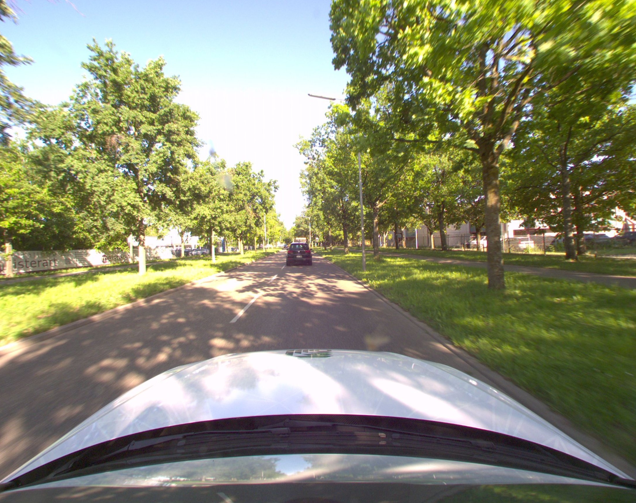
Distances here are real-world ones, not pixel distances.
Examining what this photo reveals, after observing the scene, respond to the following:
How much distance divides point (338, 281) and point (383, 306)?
4.61 m

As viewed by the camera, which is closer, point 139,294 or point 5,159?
point 5,159

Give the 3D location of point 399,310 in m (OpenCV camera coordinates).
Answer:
(1.81, 1.29, 6.47)

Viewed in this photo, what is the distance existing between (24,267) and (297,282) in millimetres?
23265

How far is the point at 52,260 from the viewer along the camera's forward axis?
2271 cm

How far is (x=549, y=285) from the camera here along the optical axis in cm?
742

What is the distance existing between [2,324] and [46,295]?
4.53 metres

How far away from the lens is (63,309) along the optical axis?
6.74 metres

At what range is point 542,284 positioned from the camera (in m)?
7.62

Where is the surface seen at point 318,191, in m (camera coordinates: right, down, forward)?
(-0.05, -5.91, 28.10)

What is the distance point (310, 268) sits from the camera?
1781 cm

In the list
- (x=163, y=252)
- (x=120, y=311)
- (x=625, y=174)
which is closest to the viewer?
(x=120, y=311)

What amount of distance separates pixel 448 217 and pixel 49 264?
3583 cm

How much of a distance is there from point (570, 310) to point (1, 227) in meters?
26.8

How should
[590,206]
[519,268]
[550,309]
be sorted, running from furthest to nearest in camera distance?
[590,206] > [519,268] > [550,309]

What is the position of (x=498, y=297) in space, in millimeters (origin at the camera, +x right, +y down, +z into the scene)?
(4130, 1034, 6759)

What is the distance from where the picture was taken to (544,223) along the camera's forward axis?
62.9 feet

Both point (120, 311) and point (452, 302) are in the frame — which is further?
point (120, 311)

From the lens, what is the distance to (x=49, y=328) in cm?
541

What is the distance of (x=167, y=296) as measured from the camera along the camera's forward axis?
30.7 ft

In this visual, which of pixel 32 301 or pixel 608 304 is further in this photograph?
pixel 32 301

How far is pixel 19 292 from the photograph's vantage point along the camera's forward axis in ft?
32.6

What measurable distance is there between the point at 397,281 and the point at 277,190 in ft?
95.7
